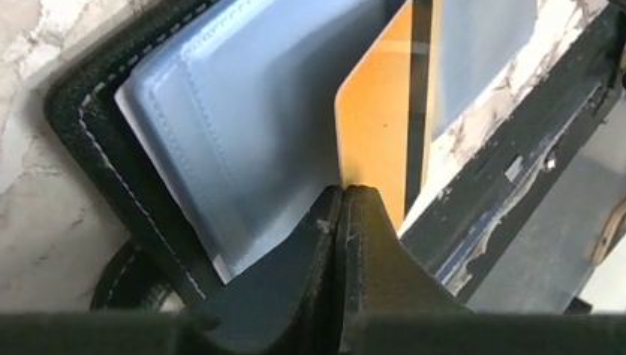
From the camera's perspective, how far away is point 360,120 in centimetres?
14.2

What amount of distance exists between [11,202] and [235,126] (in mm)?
39

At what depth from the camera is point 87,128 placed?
103mm

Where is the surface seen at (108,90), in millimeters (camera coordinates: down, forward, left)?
(-14, 103, 31)

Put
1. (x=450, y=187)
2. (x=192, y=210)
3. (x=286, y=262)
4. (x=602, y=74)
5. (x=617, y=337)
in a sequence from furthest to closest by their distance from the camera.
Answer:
(x=602, y=74) → (x=450, y=187) → (x=192, y=210) → (x=286, y=262) → (x=617, y=337)

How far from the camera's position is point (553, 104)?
0.331 meters

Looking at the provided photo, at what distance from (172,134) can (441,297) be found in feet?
0.178

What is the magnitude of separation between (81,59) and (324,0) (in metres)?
0.048

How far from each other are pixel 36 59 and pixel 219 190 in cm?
4.3

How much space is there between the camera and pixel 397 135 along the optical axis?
0.162 metres

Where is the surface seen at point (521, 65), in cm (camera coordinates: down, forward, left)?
(-4.8, 26.8, -9.0)

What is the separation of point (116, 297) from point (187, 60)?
52 millimetres

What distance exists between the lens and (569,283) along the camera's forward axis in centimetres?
71.4

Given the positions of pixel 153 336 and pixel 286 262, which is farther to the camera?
pixel 286 262

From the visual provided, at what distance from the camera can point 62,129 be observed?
4.04 inches

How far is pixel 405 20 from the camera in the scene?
0.143 meters

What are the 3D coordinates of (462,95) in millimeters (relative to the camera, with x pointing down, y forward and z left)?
(-26, 199, -47)

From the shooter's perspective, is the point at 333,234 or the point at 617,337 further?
the point at 333,234

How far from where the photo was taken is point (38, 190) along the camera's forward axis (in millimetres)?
111

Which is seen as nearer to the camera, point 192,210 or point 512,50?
point 192,210

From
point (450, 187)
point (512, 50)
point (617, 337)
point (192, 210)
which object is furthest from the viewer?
point (450, 187)

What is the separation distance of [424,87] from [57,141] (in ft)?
0.300

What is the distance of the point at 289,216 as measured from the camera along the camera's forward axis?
156 millimetres
